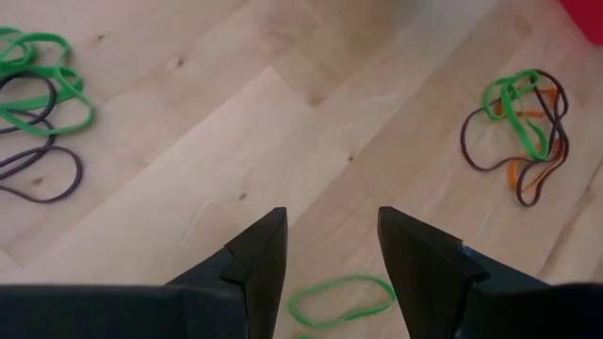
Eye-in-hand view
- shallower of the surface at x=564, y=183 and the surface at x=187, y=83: the surface at x=187, y=83
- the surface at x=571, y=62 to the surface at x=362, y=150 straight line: 27.2 cm
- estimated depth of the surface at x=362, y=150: 23.6 cm
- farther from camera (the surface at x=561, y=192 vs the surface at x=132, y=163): the surface at x=561, y=192
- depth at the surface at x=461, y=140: 26.2 cm
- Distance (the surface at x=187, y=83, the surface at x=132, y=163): 6.5 cm
